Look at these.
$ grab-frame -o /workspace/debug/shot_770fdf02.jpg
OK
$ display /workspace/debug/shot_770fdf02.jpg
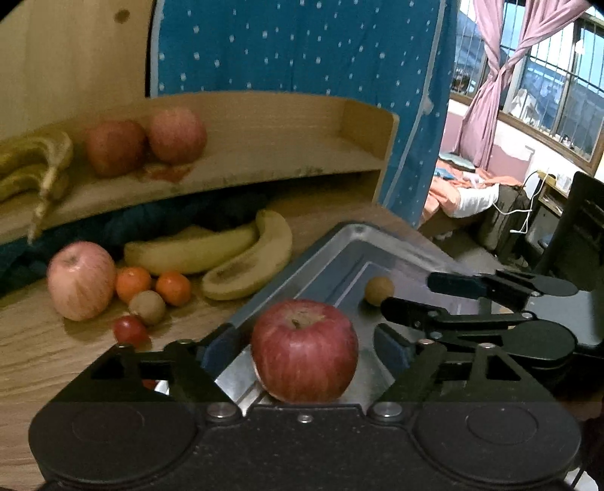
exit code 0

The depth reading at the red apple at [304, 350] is 14 centimeters.
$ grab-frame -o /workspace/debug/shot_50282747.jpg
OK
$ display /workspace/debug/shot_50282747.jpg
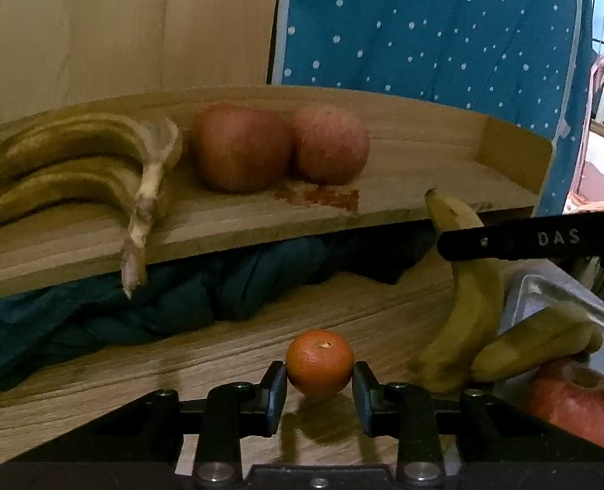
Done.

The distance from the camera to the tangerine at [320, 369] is 14 centimeters.
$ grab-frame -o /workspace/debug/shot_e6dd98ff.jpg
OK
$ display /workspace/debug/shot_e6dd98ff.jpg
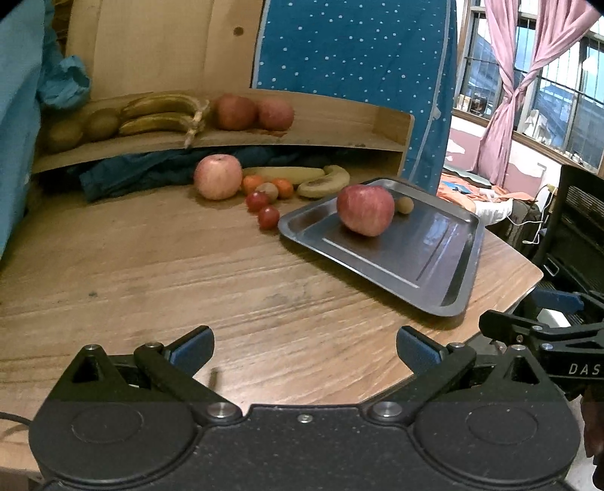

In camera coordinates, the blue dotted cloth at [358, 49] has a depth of 46 centimeters.
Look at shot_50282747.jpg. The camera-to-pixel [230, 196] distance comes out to 23 centimeters.
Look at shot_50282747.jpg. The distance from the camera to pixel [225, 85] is 26 centimeters.
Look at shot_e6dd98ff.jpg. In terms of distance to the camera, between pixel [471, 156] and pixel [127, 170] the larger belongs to pixel [471, 156].
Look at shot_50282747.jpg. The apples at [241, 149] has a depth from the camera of 21 centimeters.
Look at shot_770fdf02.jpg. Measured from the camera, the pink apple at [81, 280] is 16 centimeters away.
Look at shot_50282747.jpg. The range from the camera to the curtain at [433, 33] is 32 centimeters.
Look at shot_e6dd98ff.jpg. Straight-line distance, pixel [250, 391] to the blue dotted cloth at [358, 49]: 62 centimeters.
